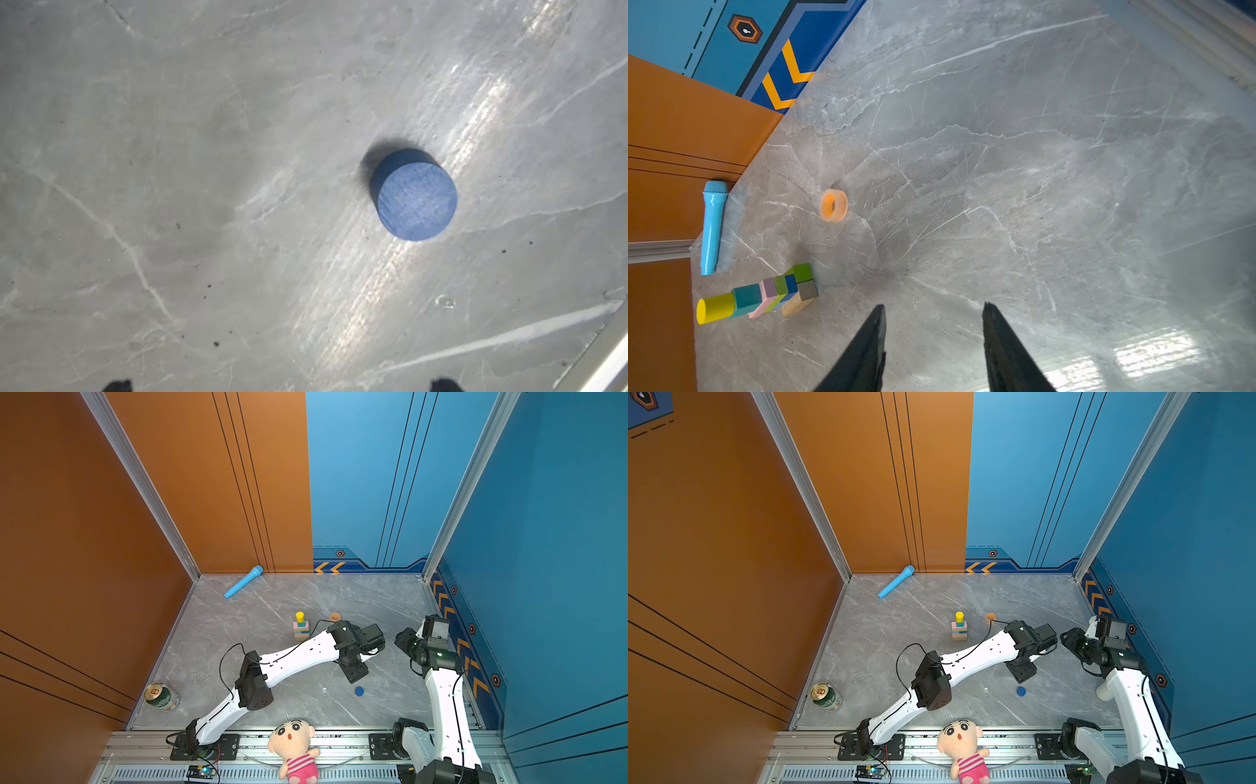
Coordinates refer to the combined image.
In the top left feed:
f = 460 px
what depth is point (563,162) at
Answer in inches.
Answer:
The distance between the lens and point (563,162) is 7.5 in.
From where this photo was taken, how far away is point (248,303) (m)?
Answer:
From the lens, point (248,303) is about 0.206 m away.
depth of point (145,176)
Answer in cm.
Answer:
Along the camera's viewing axis, point (145,176) is 18.3 cm out.
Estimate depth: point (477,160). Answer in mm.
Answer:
The range from the camera to point (477,160) is 188 mm.
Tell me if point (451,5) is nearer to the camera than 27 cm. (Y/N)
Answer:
Y
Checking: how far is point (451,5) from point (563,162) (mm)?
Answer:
The 3D distance between point (451,5) and point (563,162) comes to 76 mm.
